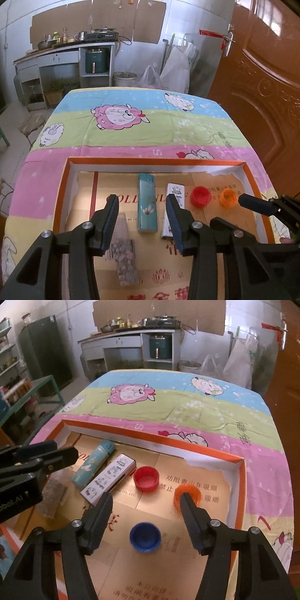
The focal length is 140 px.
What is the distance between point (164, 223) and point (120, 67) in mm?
1874

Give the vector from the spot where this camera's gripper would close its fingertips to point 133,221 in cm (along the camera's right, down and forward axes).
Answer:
(-1.3, 4.0, 2.7)

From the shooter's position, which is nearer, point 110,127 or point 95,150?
point 95,150

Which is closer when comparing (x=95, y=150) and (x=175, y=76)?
(x=95, y=150)

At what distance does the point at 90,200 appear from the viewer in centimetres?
16.4

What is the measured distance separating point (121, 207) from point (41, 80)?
1.744m

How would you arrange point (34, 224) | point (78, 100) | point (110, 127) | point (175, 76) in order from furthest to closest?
point (175, 76) > point (78, 100) > point (110, 127) > point (34, 224)

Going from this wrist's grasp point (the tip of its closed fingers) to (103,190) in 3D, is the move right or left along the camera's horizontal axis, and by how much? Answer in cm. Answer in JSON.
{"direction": "left", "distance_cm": 5.6}

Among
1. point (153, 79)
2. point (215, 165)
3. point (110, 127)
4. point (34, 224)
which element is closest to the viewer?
point (34, 224)

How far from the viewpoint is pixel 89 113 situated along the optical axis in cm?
30.2

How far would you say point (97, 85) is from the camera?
4.610ft

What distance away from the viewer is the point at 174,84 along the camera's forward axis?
121.4cm

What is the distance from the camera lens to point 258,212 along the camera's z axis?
0.129 m

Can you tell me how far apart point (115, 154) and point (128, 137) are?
0.160 feet

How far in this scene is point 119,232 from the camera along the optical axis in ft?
0.405

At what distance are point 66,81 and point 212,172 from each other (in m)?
1.820

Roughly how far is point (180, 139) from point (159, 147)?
0.056 meters

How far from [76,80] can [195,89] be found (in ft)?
4.373

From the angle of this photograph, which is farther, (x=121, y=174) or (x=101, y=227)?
(x=121, y=174)

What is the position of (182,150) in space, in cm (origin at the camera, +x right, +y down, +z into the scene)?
(6.0, 0.1, 26.0)

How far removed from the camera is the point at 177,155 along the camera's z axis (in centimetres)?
24.8

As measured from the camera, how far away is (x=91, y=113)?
0.302 m

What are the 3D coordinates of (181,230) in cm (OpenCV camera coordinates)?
(1.9, 4.7, 7.2)

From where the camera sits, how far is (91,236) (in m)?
0.067

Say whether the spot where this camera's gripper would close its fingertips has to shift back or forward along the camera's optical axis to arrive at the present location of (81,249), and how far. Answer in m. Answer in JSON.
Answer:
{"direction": "back", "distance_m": 0.076}

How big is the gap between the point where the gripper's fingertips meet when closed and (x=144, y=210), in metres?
0.037

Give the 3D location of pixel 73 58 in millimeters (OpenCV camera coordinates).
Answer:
(-734, -928, 1044)
